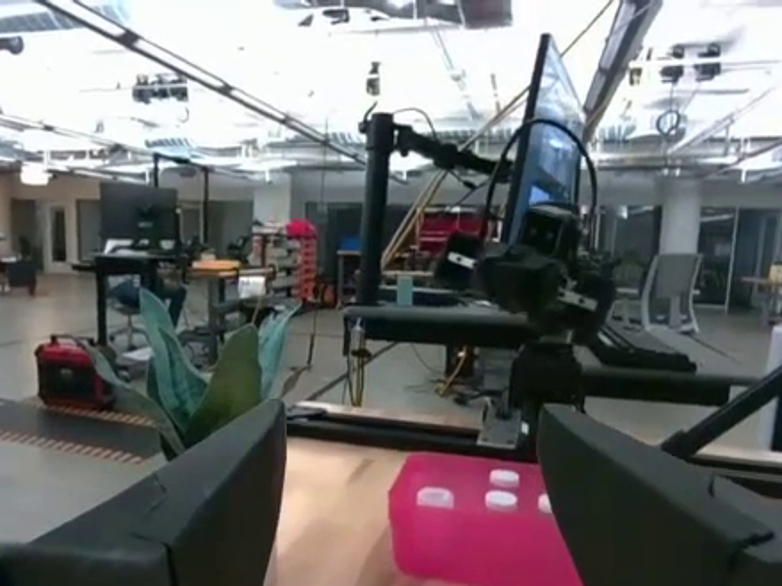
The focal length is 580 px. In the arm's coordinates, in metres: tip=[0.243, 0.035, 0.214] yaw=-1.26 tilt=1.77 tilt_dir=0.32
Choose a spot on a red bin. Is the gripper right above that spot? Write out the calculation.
Red bin: at (465, 545)
Spot straight below the gripper: below the picture
Error right in the picture ~ 0.065 m
Error up in the picture ~ 0.274 m
Picture right, in the arm's axes = (cos(yaw), sin(yaw)) = (cos(-1.26), sin(-1.26)) = (0.306, -0.952)
Picture up, in the arm's axes = (-sin(yaw), cos(yaw)) = (0.952, 0.306)
Move = error right * picture right + error up * picture up = 0.065 * (0.306, -0.952) + 0.274 * (0.952, 0.306) = (0.281, 0.022) m
Target = tip + move = (0.243, 0.035) + (0.281, 0.022) = (0.524, 0.057) m
Length of the move = sqrt(0.281**2 + 0.022**2) = 0.282 m
Lined up (within 0.02 m)? 0.282 >= 0.02, so no
